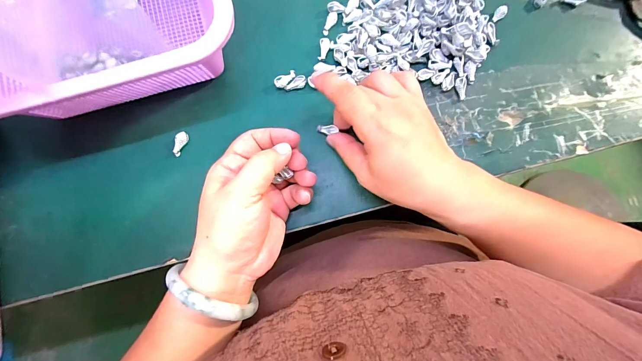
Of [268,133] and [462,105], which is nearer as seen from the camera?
[268,133]

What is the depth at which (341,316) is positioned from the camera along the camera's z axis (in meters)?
0.176

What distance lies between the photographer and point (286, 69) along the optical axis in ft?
0.937

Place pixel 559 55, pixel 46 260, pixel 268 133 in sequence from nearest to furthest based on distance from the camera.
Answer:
pixel 268 133 → pixel 46 260 → pixel 559 55

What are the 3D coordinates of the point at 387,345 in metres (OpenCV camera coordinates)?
(0.035, 0.085, 0.153)

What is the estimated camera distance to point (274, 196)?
244mm

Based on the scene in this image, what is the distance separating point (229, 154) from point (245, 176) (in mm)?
38

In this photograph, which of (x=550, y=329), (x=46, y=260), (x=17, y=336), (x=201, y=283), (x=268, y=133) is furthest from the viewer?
(x=17, y=336)

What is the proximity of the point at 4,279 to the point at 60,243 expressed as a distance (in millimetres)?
50

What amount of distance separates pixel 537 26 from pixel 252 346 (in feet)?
1.220

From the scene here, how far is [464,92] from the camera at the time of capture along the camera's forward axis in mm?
276

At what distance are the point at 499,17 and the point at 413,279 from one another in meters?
0.265

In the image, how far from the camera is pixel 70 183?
275 millimetres

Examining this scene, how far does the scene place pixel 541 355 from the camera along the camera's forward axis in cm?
13.2

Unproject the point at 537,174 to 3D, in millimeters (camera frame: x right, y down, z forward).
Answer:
(730, -21, 1000)

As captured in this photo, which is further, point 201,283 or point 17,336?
point 17,336

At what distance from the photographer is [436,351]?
0.145m

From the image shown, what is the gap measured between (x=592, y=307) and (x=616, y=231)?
10.6 centimetres

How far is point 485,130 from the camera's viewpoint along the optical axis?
27.1cm

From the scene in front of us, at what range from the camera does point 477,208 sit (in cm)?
21.5

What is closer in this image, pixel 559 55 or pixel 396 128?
pixel 396 128

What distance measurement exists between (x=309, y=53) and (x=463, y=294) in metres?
0.240

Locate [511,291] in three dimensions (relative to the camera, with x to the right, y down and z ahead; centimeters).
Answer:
(10.6, 6.2, 16.4)
